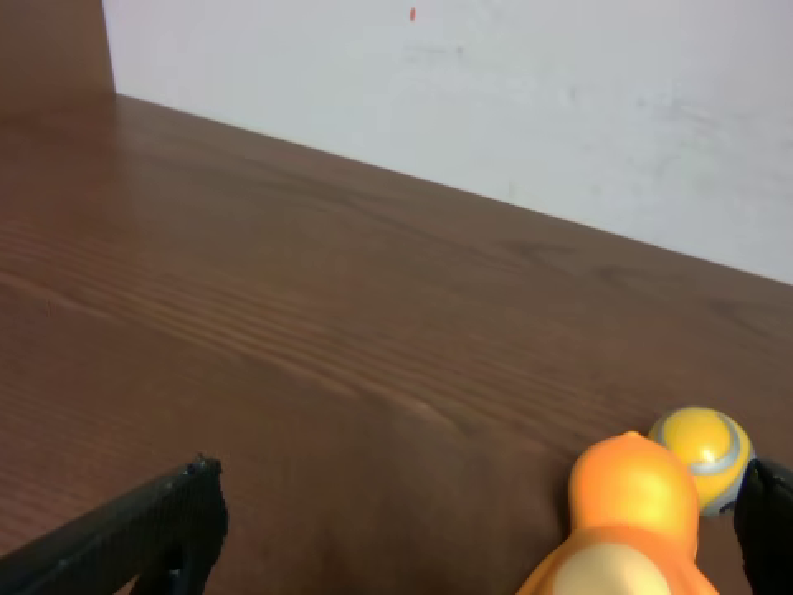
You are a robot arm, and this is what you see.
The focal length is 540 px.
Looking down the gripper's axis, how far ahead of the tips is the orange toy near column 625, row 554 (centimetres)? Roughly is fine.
Roughly 7 cm ahead of the tips.
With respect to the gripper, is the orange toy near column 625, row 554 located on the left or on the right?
Right, I think.
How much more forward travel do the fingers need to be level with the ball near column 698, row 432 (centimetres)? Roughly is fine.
Estimated 15 cm.
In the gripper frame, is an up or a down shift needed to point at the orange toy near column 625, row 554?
Shift down.
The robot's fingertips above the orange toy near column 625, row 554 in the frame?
Yes.
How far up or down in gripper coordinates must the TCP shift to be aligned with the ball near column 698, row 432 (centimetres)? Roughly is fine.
Shift 12 cm down.
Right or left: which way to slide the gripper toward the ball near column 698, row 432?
Right, no doubt.
